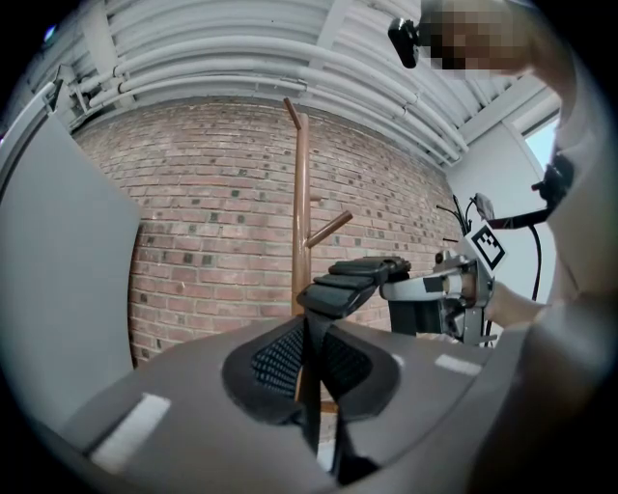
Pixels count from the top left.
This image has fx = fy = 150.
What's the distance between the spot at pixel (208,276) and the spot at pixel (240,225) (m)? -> 0.234 m
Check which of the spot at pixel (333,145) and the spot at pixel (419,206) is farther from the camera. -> The spot at pixel (419,206)
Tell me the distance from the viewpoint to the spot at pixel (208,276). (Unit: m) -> 0.470 m
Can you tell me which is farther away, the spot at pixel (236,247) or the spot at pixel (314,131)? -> The spot at pixel (314,131)
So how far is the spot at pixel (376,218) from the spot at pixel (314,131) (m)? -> 0.686 m
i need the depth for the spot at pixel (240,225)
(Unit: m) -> 0.547 m
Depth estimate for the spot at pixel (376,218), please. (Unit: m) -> 0.756 m
